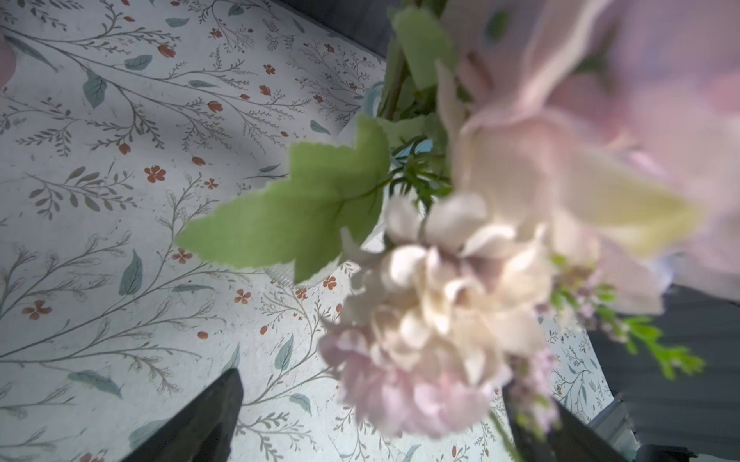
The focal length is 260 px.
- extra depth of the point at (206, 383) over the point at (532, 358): 0.144 m
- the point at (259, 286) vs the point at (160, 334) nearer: the point at (160, 334)
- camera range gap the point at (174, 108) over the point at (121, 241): 0.062 m
